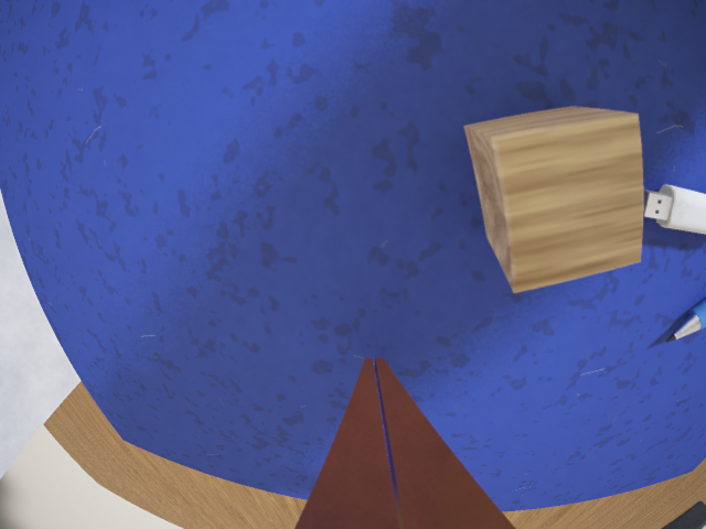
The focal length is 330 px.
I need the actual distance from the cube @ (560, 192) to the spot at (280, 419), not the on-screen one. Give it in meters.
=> 0.166 meters.
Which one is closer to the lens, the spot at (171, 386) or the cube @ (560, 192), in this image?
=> The cube @ (560, 192).
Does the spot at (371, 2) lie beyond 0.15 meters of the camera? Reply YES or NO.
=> NO.
